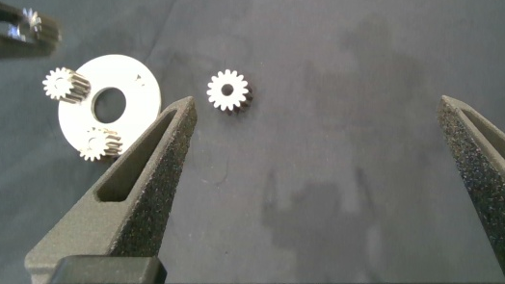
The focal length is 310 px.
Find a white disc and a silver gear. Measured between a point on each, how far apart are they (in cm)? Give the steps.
White disc: pixel (113, 71), depth ≈ 41.5 cm
Silver gear: pixel (102, 143), depth ≈ 37.4 cm
Gap across the image ≈ 9.4 cm
Depth gap = 41.5 - 37.4 = 4.1 cm
Straight-line distance = √(gap across the image² + depth gap²) = √(9.4² + 4.1²) = 10.3 cm
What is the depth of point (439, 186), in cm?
36.5
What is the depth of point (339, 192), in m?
0.374
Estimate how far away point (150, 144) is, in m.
0.096
